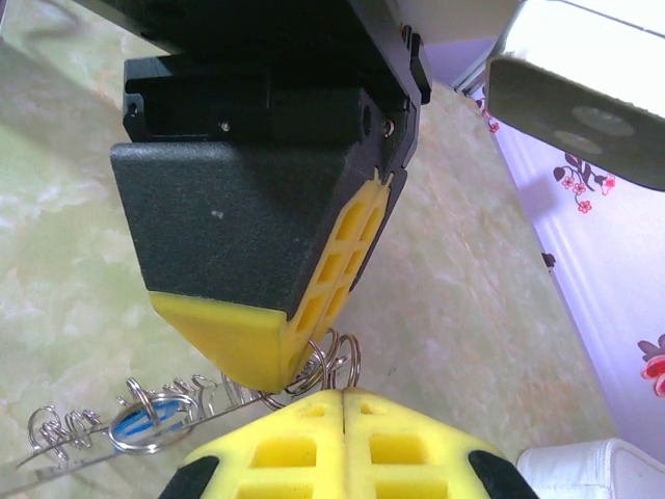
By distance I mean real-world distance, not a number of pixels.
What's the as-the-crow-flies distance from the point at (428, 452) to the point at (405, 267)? 39.7cm
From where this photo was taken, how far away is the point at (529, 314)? 55.4cm
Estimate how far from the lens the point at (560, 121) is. 7.8cm
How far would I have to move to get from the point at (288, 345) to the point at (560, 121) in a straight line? 7.3cm
